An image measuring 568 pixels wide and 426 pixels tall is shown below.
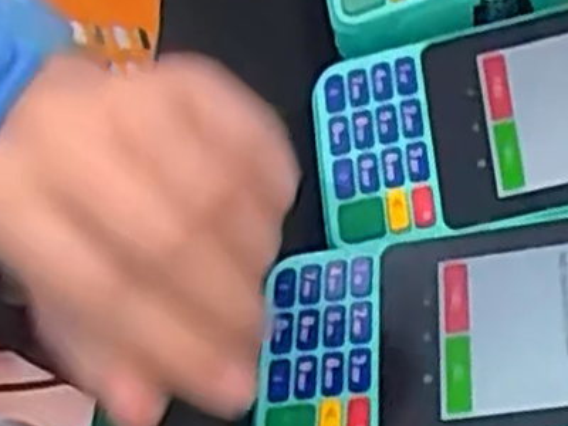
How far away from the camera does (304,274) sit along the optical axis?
341 mm

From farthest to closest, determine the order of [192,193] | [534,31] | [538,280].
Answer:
[534,31] → [538,280] → [192,193]

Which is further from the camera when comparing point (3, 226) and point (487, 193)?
point (487, 193)

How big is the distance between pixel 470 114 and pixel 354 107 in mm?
40

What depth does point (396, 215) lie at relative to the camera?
1.138 feet

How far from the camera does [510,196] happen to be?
1.099 feet

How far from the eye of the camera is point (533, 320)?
305 mm

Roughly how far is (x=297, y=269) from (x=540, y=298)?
7.8cm

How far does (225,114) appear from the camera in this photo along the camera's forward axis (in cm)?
27.8

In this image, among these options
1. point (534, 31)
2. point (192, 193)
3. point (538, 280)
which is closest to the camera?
point (192, 193)

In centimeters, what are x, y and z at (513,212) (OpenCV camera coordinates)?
(7.1, 0.0, 33.3)

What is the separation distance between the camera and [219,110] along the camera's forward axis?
0.28 meters

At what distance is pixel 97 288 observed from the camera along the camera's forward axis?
26.9 centimetres

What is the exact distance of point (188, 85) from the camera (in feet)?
0.95

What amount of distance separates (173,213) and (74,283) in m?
0.03

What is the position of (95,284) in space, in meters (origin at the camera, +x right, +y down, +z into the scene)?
(-0.045, 0.017, 0.269)

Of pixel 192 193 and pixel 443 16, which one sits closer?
pixel 192 193

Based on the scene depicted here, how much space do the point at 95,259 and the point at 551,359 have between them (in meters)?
0.13

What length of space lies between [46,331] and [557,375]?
0.14m

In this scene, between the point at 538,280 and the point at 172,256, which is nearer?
the point at 172,256

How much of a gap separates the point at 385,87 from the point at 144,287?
0.438 ft

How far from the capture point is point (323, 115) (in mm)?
371

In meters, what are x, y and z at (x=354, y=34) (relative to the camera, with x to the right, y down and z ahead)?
(0.025, -0.061, 0.380)
